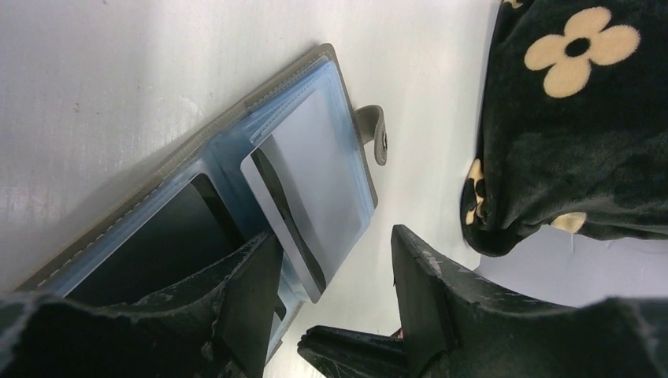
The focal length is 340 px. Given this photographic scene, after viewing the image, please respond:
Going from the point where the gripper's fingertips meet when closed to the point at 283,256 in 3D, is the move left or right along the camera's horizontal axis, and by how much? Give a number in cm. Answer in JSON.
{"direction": "left", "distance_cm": 2.3}

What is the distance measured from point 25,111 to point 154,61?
0.113 ft

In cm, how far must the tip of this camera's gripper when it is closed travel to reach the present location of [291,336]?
6.8

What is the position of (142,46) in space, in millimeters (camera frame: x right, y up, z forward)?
(-57, 41, 97)

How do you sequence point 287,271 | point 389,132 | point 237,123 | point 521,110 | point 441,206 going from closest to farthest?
point 237,123 < point 287,271 < point 389,132 < point 441,206 < point 521,110

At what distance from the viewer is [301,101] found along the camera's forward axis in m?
0.140

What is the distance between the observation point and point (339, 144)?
166 millimetres

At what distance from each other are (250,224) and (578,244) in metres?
0.653

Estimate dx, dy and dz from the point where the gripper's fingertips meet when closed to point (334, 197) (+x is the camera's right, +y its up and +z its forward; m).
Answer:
(-0.001, 0.015, 0.020)

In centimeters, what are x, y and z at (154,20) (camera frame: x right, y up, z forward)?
(-5.4, 5.0, 9.9)

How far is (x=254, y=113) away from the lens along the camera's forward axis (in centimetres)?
12.3

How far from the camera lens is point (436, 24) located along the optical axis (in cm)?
28.2

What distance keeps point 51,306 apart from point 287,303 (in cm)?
14.1

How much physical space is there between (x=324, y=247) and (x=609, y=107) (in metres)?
0.373

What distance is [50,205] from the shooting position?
0.084 meters

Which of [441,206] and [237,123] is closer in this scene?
[237,123]

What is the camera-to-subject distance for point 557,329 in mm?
42

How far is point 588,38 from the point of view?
1.234 feet

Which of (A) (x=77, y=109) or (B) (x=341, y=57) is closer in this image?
(A) (x=77, y=109)

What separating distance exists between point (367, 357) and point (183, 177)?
0.097 metres

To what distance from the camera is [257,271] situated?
10.6 cm

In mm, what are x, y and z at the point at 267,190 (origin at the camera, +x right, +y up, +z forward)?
(-28, 0, 130)

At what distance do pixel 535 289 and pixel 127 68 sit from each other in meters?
0.724

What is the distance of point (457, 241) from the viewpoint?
441 millimetres

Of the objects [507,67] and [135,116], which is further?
[507,67]

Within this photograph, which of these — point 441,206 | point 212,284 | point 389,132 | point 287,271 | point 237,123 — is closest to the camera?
point 212,284

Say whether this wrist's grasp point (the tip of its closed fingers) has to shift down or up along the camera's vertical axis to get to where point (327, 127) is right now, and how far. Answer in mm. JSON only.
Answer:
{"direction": "up", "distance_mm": 47}
